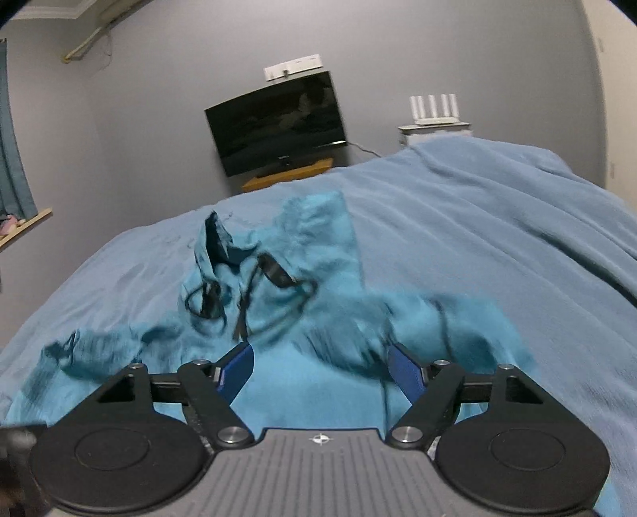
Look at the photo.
Q1. How far does the camera sit from the surface at column 382, row 27?
A1. The depth is 3.9 ft.

Q2. Say the depth of the surface at column 178, row 381.
A2. It's 0.3 ft away.

Q3. Relative to the camera, is the surface at column 389, row 86 nearer than the surface at column 223, row 222?
A3. No.

